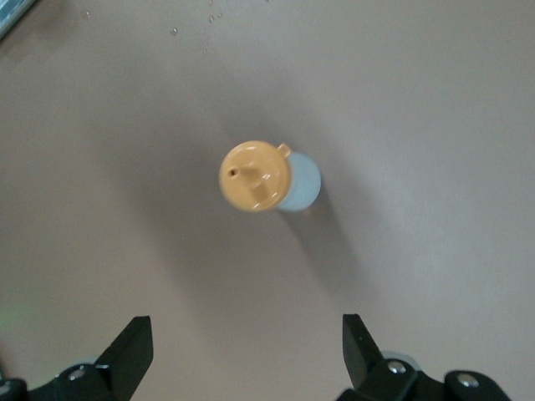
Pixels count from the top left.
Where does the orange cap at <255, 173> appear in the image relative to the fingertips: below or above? above
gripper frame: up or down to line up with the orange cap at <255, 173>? up
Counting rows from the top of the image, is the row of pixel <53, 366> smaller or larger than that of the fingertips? larger
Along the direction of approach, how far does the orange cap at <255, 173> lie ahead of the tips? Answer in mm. 77 mm
